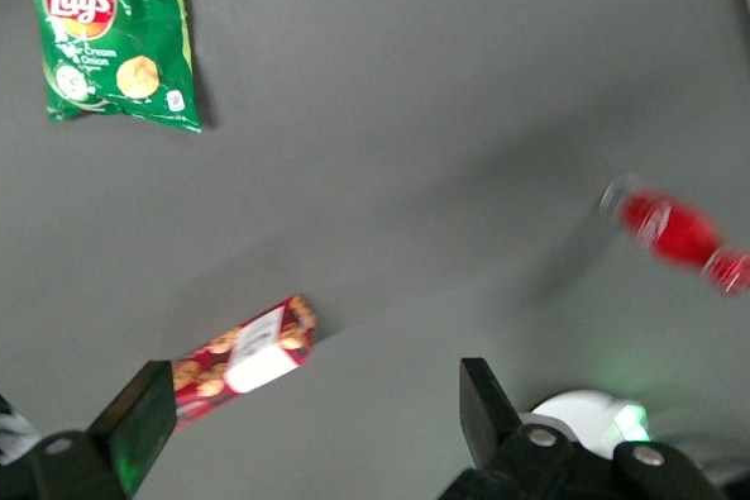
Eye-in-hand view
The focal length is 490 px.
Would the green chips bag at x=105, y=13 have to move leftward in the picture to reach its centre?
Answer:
No.
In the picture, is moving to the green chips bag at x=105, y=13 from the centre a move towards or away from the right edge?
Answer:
Away from.
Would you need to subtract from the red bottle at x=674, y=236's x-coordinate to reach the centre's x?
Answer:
Yes.
